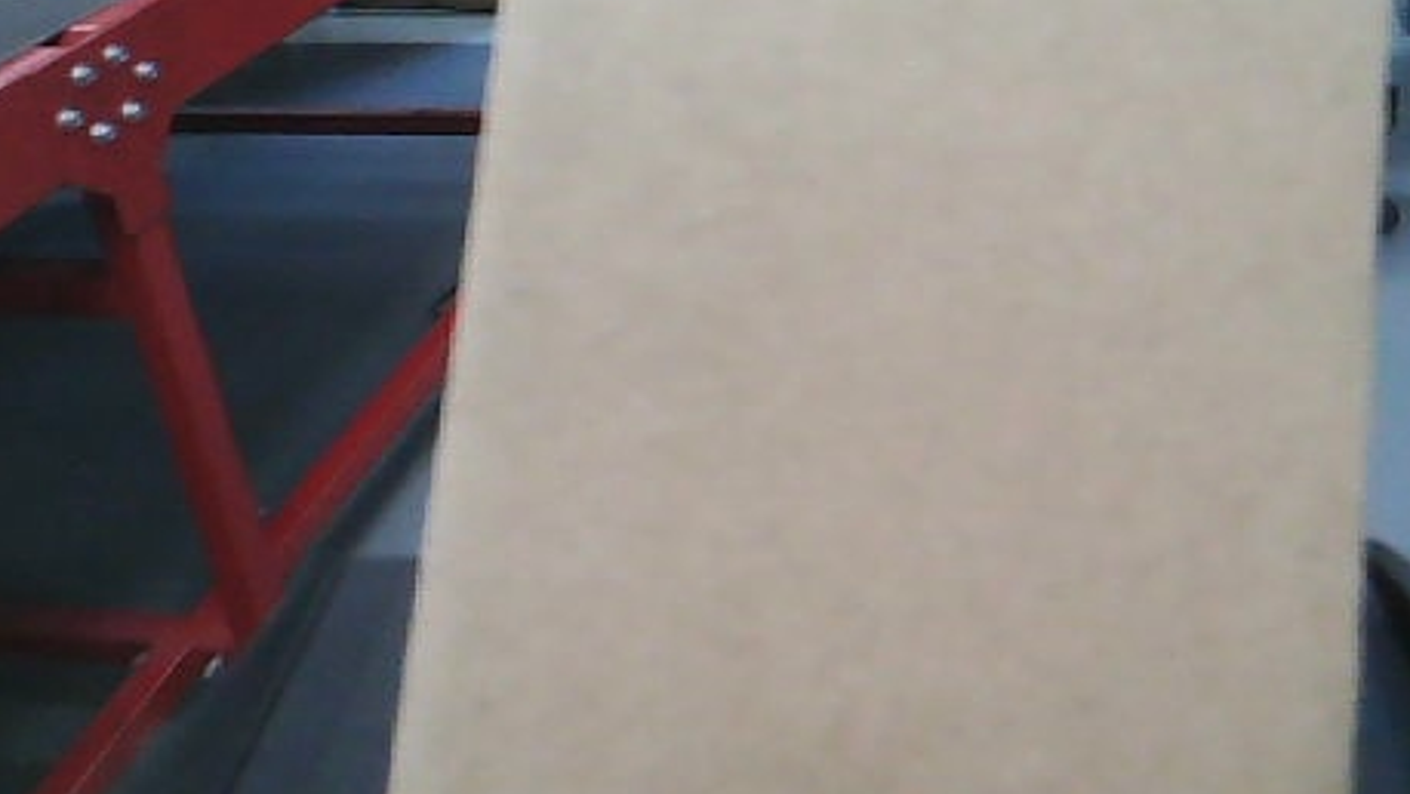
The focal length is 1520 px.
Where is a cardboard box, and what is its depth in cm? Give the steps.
Position in the image: (918, 284)
Opposite edges: (465, 262), (1372, 307)
Span in the image = √((1372 − 465)² + (307 − 262)²) = 908 px
Actual span ≈ 4.8 cm
Depth = focal length × actual span ÷ span in the image = 1520 × 4.8 ÷ 908 = 8.0 cm
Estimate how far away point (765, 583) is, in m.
0.077
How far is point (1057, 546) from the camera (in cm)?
7.8
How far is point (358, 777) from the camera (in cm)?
8.1
